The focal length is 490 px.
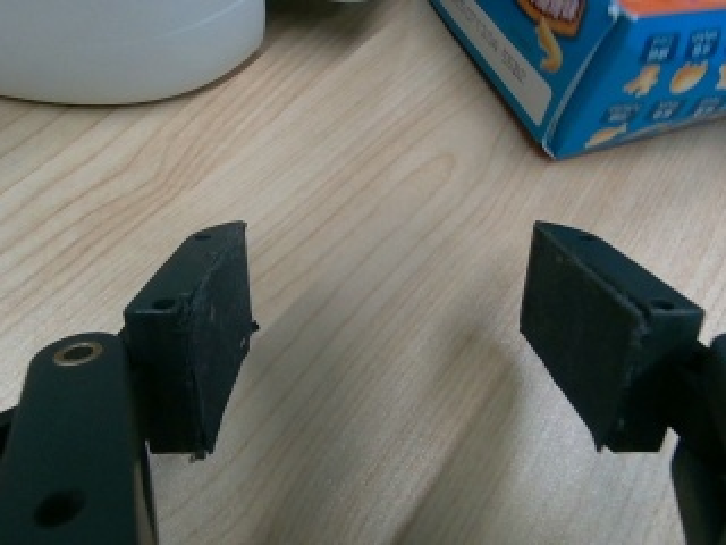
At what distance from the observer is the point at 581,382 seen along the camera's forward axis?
3.23 inches

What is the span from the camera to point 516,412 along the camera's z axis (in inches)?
4.20

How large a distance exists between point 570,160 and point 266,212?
0.289 feet

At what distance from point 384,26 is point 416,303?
0.10 m

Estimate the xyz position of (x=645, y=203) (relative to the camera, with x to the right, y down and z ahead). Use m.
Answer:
(0.078, -0.019, 0.136)

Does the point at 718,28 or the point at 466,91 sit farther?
the point at 466,91

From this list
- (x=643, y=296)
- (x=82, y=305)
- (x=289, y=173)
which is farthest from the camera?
(x=289, y=173)

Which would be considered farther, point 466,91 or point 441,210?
point 466,91

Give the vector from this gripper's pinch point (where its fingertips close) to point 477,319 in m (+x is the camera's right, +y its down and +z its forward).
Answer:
(0.019, 0.009, 0.005)

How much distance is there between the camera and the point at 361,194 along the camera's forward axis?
0.437 ft

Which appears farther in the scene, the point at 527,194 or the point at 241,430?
the point at 527,194

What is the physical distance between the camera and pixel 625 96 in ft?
0.40

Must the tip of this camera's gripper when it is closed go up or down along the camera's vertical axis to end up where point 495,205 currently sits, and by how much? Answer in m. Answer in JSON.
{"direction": "up", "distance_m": 0.020}

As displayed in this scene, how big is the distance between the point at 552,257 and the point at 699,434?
36 mm

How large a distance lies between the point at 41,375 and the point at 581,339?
0.262 ft

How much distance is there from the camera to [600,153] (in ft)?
0.47

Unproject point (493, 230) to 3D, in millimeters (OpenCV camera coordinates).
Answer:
(34, -11, 129)

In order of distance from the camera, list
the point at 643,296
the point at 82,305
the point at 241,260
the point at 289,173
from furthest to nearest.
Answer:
the point at 289,173 → the point at 82,305 → the point at 241,260 → the point at 643,296

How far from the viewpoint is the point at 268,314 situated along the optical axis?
0.12m

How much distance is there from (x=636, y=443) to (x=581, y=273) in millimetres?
27

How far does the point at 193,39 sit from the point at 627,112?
116 mm

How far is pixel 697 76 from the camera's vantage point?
122 millimetres

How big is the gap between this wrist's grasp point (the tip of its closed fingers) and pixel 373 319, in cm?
1.1

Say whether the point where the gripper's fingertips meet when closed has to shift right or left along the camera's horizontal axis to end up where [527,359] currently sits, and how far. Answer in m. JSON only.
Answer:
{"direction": "right", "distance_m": 0.030}

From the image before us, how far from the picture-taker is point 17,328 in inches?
4.31

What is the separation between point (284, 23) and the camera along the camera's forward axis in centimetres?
16.7

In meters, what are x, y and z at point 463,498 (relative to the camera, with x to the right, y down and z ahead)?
(0.020, 0.045, 0.097)
